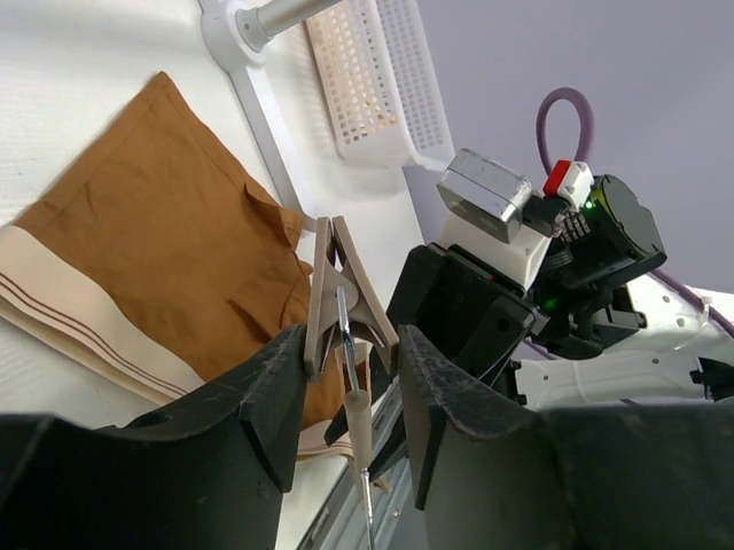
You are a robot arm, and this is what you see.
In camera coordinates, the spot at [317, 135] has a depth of 0.533 m.
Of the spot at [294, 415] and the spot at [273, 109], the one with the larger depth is the spot at [273, 109].
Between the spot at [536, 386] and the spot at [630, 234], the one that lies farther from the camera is the spot at [536, 386].
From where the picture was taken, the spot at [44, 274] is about 0.221 m away.
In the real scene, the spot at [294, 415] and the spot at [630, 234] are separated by 0.233 m, point to point.
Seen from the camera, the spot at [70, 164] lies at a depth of 0.246 m.
